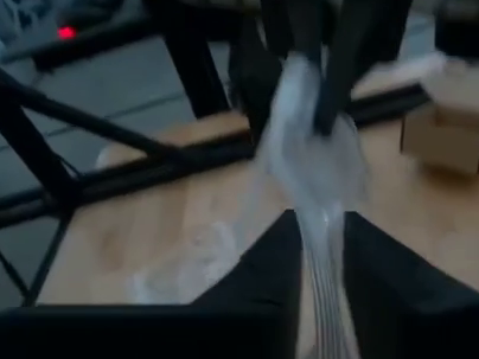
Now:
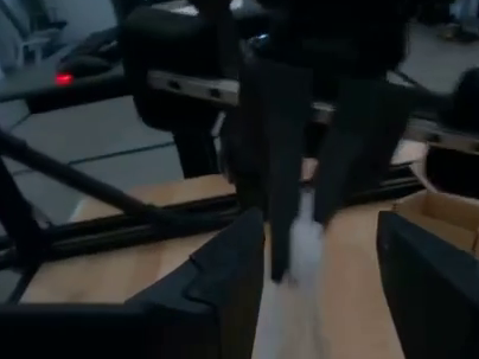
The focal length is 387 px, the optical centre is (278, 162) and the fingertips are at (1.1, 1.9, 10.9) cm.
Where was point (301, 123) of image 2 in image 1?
[317, 5]
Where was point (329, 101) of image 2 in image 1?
out of view
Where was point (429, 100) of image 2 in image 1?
out of view
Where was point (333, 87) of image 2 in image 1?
out of view
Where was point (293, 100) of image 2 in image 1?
out of view
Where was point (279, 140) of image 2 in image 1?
[300, 23]
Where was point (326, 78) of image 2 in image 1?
out of view
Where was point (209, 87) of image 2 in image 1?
out of view
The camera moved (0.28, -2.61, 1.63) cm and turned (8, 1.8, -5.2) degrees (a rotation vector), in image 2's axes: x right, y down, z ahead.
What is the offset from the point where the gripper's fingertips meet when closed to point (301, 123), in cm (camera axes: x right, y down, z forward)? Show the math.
In image 1: (317, 5)
Lens distortion: small
Without the rotation = (317, 5) rotated by (-8, -1.8, 5.2) degrees = (314, 69)
Disparity in y = 69 - 123 = -54 px
Pixels from centre = 69 - 162 = -93 px
Depth = (focal length × move down - pixels from centre × move ahead) / disparity = (387 × (-2.61) - (-93) × 1.63) / (-54) = (-1010.07 - (-151.59)) / (-54) = -858.48 / (-54) = 15.9 cm
Right of the camera = (x - centre x) × depth / focal length = (301 - 278) × 15.9 / 387 = 0.9 cm
Down from the camera = (y - centre y) × depth / focal length = (123 - 162) × 15.9 / 387 = -1.6 cm
Offset = (right, down, depth) - fingertips = (0.9, -1.6, 15.9) - (1.1, 1.9, 10.9) = (-0.2, -3.5, 5.0) cm
Between the fingers? no
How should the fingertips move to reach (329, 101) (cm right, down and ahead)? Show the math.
In image 1: out of view, so can't triangulate
Depth by eye ≈ 17.2 cm
Right of the camera = (x - centre x) × depth / focal length = (329 - 278) × 17.2 / 387 = 2.3 cm
Down from the camera = (y - centre y) × depth / focal length = (101 - 162) × 17.2 / 387 = -2.7 cm
Offset = (right, down, depth) - fingertips = (2.3, -2.7, 17.2) - (1.1, 1.9, 10.9) = (1.2, -4.6, 6.3) cm
Between the fingers? no
